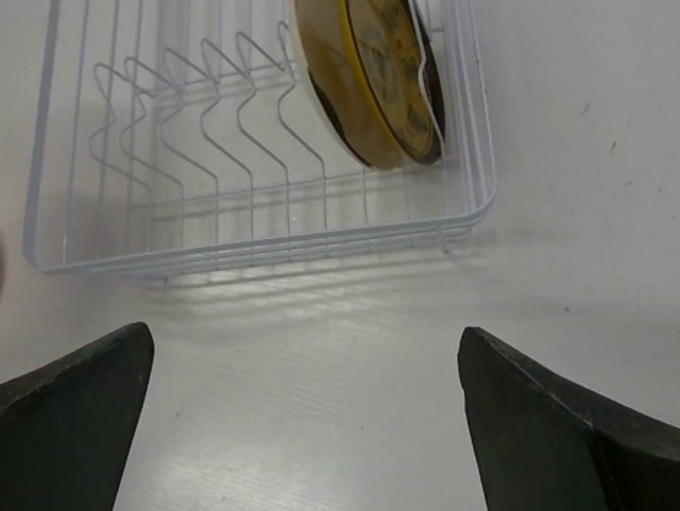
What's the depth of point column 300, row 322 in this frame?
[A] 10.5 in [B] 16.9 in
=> B
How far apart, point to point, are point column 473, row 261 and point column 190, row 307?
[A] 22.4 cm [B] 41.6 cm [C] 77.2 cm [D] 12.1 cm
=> A
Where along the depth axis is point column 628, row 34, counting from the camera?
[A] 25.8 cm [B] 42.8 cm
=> B
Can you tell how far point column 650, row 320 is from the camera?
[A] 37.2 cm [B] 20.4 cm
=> A
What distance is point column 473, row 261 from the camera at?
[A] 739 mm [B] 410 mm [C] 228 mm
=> B
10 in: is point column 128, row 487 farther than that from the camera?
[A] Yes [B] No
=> A
